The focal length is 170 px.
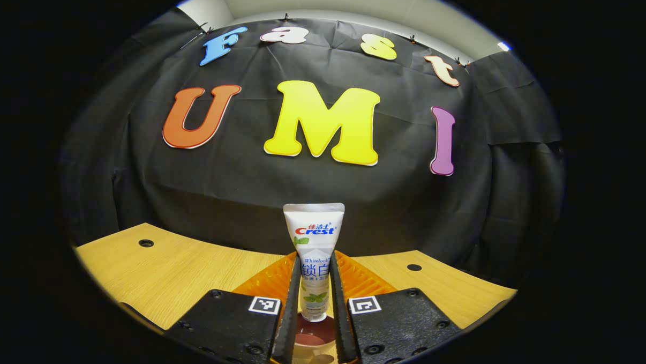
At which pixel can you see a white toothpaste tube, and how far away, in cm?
[314, 238], 12.1 cm

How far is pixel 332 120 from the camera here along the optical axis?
473mm

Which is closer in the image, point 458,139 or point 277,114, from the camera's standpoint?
point 277,114

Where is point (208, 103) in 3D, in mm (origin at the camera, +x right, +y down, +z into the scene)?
(-375, -299, 416)

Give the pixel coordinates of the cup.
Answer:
(313, 340)

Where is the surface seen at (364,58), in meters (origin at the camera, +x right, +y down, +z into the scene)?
(0.178, -0.584, 0.518)

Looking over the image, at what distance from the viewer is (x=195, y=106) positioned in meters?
0.404

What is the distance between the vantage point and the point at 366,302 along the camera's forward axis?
60mm

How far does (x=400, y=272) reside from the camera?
0.374 meters

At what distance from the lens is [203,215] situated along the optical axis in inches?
15.13

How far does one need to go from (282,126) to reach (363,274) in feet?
1.480

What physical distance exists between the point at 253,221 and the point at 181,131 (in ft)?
1.353

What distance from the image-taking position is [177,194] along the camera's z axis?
0.367 meters

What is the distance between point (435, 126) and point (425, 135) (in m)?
0.085

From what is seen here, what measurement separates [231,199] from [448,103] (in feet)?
3.093

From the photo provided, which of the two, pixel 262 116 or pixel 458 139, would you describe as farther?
pixel 458 139

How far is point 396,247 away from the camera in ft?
1.667

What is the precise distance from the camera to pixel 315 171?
1.465ft
